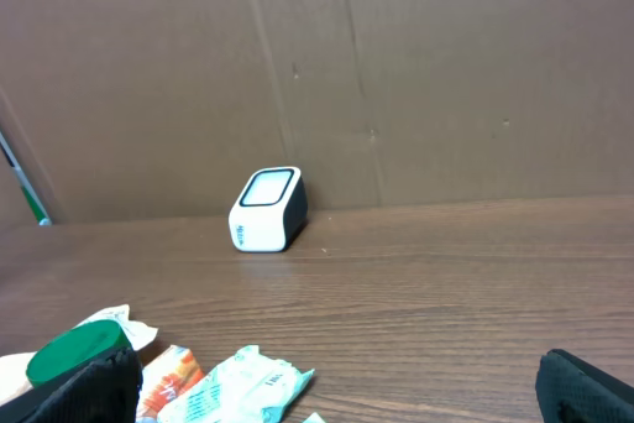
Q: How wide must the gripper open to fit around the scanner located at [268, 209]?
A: 12.3 centimeters.
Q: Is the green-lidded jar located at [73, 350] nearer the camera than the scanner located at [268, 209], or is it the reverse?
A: The green-lidded jar.
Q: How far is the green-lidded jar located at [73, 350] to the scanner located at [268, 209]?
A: 30.1 centimeters.
